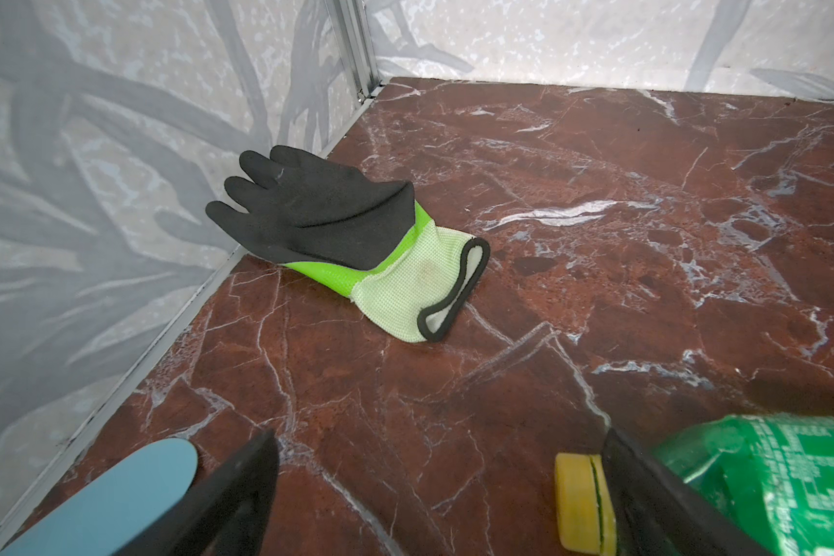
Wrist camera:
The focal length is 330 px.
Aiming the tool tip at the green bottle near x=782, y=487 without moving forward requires 0.114 m to the right and 0.023 m down.
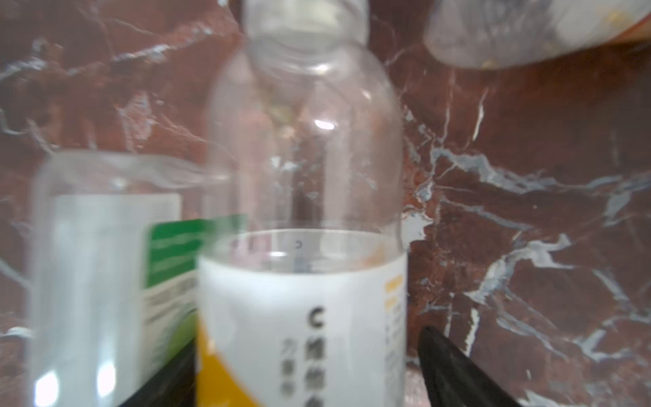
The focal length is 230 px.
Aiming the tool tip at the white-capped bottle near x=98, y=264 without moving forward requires 0.059 m to the left and 0.046 m up.
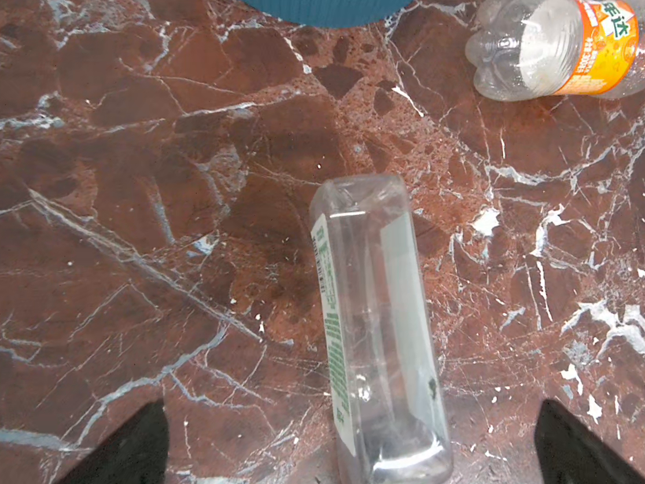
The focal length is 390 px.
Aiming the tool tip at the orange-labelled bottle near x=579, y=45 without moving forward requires 0.136 m to the right and 0.063 m up.
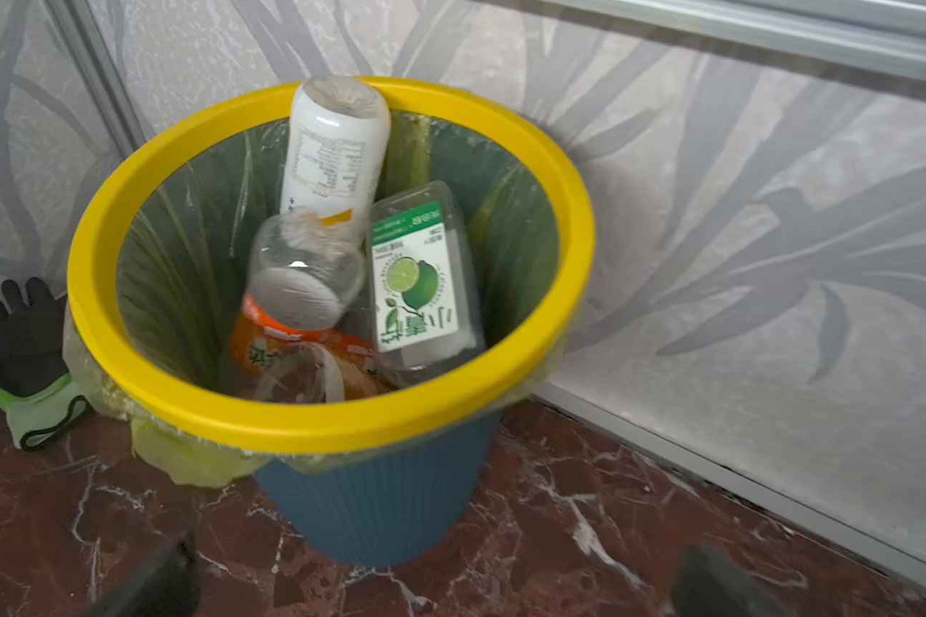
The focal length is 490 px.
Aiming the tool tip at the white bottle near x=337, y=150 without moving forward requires 0.055 m to the left and 0.020 m up.
